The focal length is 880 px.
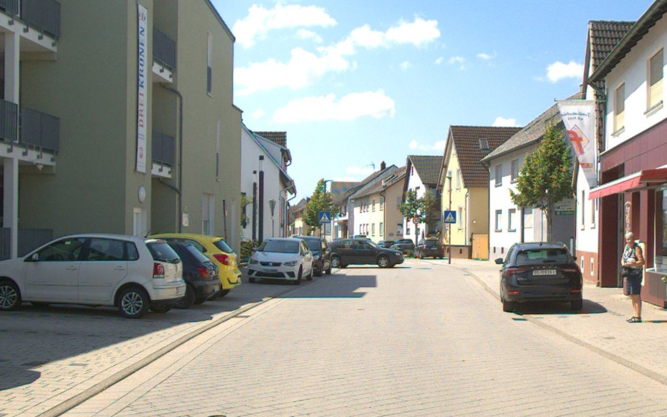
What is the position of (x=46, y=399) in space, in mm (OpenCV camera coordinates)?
(-2654, 1690, 8294)

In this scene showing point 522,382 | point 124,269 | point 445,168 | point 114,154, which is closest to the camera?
point 522,382

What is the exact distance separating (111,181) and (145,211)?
1.96m

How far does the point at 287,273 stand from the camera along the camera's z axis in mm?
28549

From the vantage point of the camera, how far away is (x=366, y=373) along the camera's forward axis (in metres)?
9.59

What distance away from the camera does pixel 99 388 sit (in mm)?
8888

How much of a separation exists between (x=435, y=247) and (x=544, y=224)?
1809 centimetres

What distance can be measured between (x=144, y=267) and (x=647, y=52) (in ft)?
44.9

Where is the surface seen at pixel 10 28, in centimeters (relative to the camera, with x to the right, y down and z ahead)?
(-808, -429, 2284)

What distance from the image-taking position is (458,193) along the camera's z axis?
222 ft

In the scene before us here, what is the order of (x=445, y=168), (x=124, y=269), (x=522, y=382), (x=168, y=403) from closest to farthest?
(x=168, y=403), (x=522, y=382), (x=124, y=269), (x=445, y=168)

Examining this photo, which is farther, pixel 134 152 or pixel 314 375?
pixel 134 152

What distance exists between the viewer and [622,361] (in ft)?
36.4

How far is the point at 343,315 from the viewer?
56.9 ft

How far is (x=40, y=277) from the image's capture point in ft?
54.5

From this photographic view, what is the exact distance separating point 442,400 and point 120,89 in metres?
19.2

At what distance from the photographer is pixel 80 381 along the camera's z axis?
9295 millimetres

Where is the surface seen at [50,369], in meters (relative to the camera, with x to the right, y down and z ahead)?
(-3.15, 1.72, 10.02)

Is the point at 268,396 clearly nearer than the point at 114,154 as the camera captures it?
Yes

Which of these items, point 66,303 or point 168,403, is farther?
point 66,303

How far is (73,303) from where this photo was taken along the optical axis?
16.7 meters

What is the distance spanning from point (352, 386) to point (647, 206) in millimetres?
14174

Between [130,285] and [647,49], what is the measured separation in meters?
14.0
